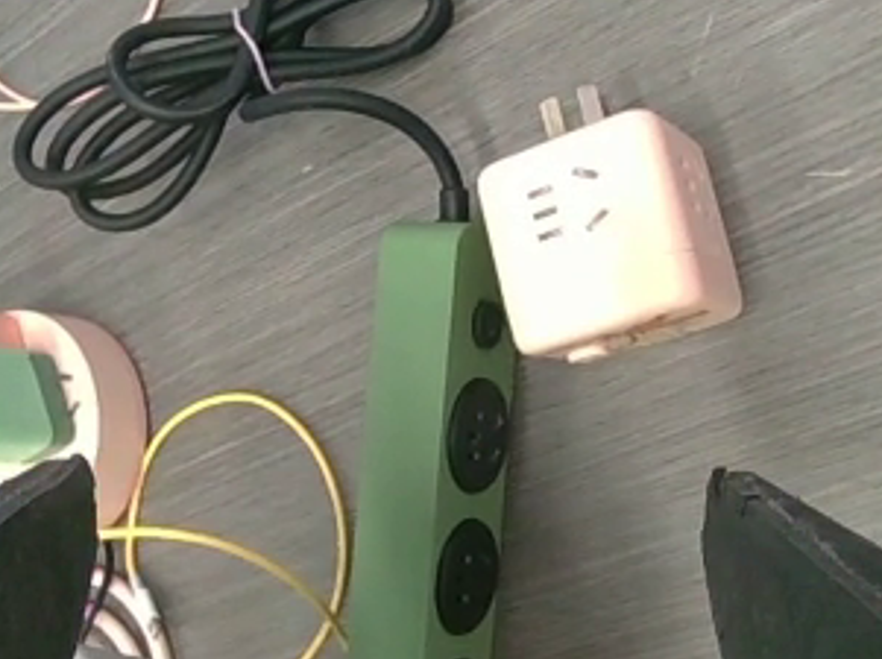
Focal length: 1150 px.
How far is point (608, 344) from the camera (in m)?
0.338
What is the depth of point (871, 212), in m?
0.333
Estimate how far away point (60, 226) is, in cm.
50.3
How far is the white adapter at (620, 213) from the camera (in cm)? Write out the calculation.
Physical size ≈ 6.7 cm
Endpoints: (492, 248), (713, 189)
Apparent size = √((713 - 492)² + (248 - 189)²) = 229 px
Distance from the camera = focal length · physical size / apparent size = 1150 · 6.7 / 229 = 33.6 cm
